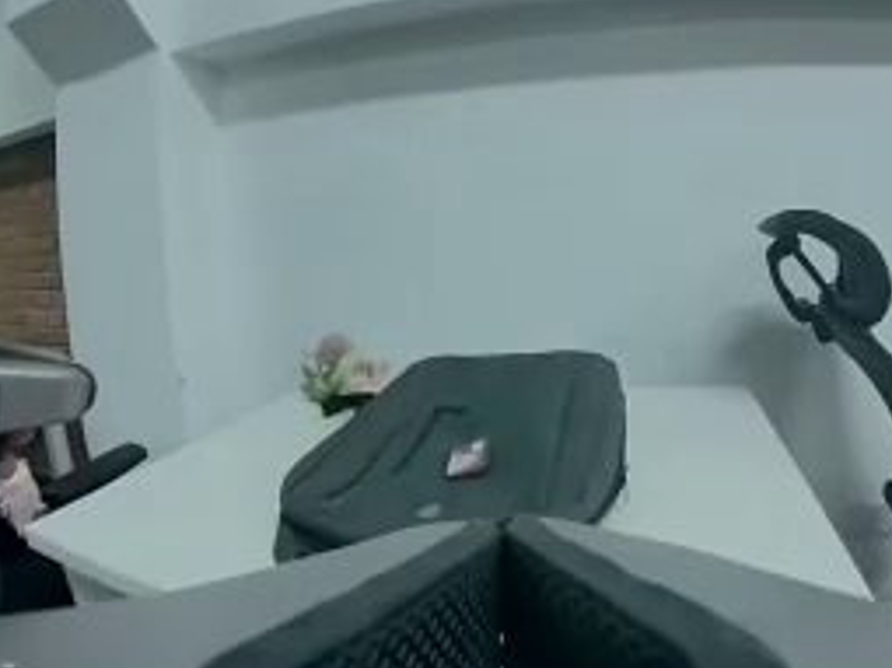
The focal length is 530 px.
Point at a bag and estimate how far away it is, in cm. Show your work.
Pixel: (543, 410)
Edges: (294, 468), (624, 424)
Size in the image = √((624 - 294)² + (468 - 424)²) = 333 px
Actual size ≈ 34.7 cm
Depth = focal length · actual size / size in the image = 530 · 34.7 / 333 = 55.2 cm
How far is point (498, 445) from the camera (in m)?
0.567
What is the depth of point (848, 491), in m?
0.978
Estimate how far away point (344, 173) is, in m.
1.127
